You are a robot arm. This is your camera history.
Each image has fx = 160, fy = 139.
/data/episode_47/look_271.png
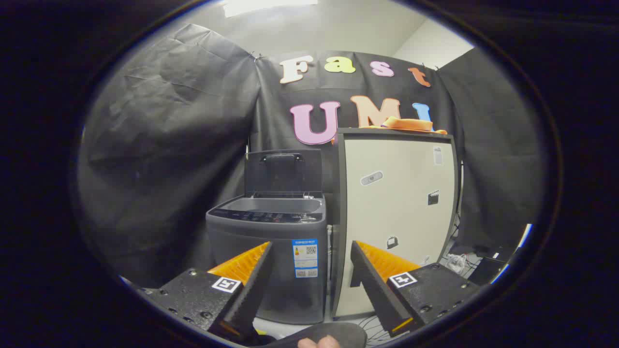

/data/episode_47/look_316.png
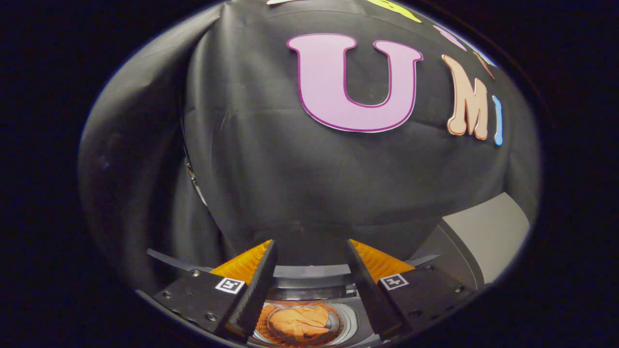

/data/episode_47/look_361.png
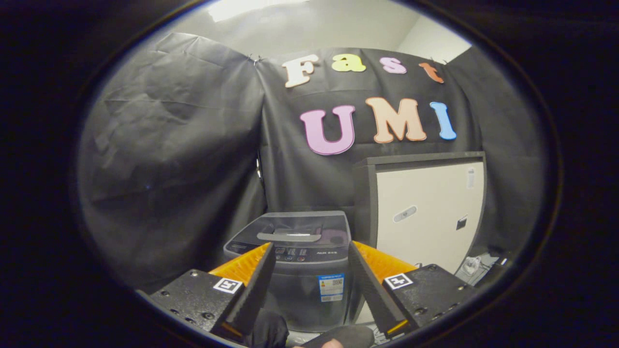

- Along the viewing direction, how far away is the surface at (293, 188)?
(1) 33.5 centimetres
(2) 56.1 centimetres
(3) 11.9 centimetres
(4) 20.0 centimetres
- (2) 56.1 centimetres
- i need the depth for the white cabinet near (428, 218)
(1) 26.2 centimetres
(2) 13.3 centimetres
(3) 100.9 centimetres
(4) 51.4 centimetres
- (1) 26.2 centimetres
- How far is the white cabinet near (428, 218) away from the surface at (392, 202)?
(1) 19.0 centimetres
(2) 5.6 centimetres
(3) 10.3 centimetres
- (3) 10.3 centimetres
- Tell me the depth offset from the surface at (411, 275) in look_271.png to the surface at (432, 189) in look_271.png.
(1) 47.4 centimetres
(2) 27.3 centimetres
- (2) 27.3 centimetres
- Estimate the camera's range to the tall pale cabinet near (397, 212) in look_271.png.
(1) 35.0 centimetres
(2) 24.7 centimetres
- (1) 35.0 centimetres
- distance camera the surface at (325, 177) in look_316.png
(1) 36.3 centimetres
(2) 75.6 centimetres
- (1) 36.3 centimetres
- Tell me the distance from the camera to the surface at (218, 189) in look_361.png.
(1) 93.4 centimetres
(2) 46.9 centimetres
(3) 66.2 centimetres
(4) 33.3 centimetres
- (2) 46.9 centimetres
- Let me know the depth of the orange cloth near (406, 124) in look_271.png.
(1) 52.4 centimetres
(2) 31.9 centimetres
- (2) 31.9 centimetres
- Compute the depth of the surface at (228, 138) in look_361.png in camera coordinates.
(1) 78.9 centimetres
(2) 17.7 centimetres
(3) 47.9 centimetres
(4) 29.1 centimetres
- (3) 47.9 centimetres
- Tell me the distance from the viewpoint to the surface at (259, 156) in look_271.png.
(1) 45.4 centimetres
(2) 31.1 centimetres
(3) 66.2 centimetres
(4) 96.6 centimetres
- (3) 66.2 centimetres
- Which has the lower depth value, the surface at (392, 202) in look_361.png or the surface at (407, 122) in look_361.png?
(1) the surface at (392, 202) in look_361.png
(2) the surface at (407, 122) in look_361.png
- (1) the surface at (392, 202) in look_361.png
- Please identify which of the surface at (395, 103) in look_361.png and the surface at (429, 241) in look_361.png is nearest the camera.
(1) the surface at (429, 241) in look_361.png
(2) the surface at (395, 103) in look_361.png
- (1) the surface at (429, 241) in look_361.png
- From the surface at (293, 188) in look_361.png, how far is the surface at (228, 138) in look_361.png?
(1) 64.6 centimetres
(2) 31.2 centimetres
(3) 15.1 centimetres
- (2) 31.2 centimetres
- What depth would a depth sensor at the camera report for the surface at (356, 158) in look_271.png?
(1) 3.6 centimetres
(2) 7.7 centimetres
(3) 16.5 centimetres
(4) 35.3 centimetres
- (4) 35.3 centimetres
